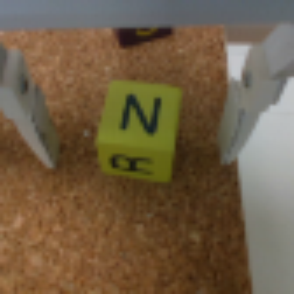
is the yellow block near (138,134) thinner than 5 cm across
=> yes
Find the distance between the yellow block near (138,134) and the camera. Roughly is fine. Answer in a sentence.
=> From the lens, the yellow block near (138,134) is about 16 cm away.
